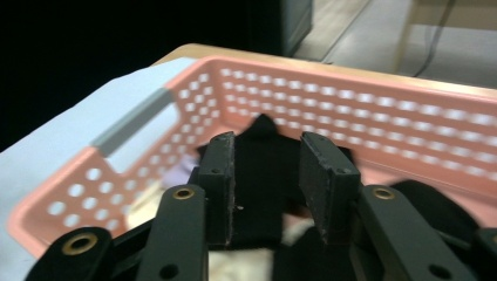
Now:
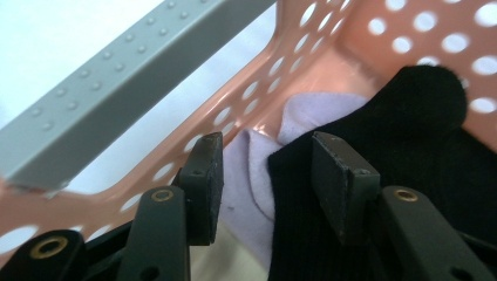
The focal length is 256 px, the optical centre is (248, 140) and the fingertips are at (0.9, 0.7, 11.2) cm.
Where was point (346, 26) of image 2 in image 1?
[222, 114]
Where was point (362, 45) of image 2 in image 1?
[232, 118]
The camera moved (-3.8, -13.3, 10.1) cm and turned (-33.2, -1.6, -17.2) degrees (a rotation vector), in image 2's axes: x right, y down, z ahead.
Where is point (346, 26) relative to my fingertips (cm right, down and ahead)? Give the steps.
Same point in image 1: (222, 114)
Lens distortion: small
Corrected for the turn = (222, 114) rotated by (33.2, 1.6, 17.2) degrees = (261, -73)
Parallax in y = -73 - 26 = -99 px
Pixels from centre = -73 - 140 = -213 px
Depth = (focal length * move down - pixels from centre * move ahead) / parallax = (256 * (-13.3) - (-213) * 10.1) / (-99) = (-3404.8 - (-2151.3)) / (-99) = -1253.5 / (-99) = 12.7 cm
Right of the camera = (x - centre x) * depth / focal length = (346 - 248) * 12.7 / 256 = 4.9 cm
Down from the camera = (y - centre y) * depth / focal length = (26 - 140) * 12.7 / 256 = -5.7 cm
From the fingertips = (right, down, depth) - fingertips = (4.9, -5.7, 12.7) - (0.9, 0.7, 11.2) = (4.0, -6.4, 1.5) cm
Is that point where the fingertips would close? no
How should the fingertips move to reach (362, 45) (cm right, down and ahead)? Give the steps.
Same point in image 1: (232, 118)
Lens distortion: small
Corrected for the turn = (232, 118) rotated by (33.2, 1.6, 17.2) degrees = (272, -62)
Parallax in y = -62 - 45 = -107 px
Pixels from centre = -62 - 140 = -202 px
Depth = (focal length * move down - pixels from centre * move ahead) / parallax = (256 * (-13.3) - (-202) * 10.1) / (-107) = (-3404.8 - (-2040.2)) / (-107) = -1364.6 / (-107) = 12.8 cm
Right of the camera = (x - centre x) * depth / focal length = (362 - 248) * 12.8 / 256 = 5.7 cm
Down from the camera = (y - centre y) * depth / focal length = (45 - 140) * 12.8 / 256 = -4.8 cm
From the fingertips = (right, down, depth) - fingertips = (5.7, -4.8, 12.8) - (0.9, 0.7, 11.2) = (4.8, -5.5, 1.6) cm
Is that point where the fingertips would close? no
